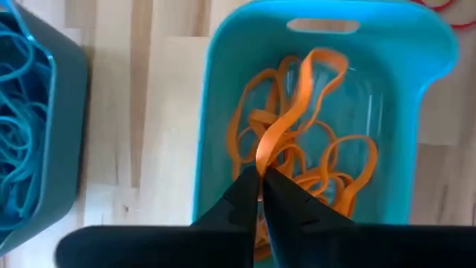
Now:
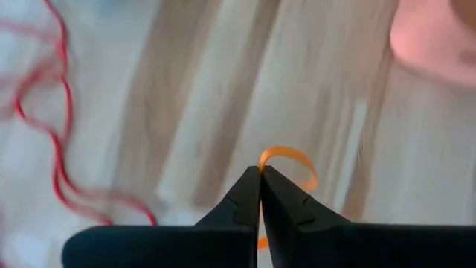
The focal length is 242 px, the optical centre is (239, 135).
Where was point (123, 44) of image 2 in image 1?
out of view
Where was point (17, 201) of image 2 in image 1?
out of view
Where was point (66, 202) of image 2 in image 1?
out of view
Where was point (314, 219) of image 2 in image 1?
on the gripper
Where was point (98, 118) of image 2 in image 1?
out of view
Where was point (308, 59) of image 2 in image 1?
out of view
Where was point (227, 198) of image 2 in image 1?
on the gripper
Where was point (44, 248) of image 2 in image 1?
out of view
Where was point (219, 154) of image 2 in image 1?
out of view
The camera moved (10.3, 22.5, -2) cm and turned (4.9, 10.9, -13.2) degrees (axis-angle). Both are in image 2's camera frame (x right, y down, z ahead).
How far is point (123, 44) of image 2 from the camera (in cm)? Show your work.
Same point in image 1: out of view, so can't triangulate
Estimated depth ≈ 17.4 cm
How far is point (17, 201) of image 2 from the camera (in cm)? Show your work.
Same point in image 1: out of view, so can't triangulate
Estimated depth ≈ 16.1 cm
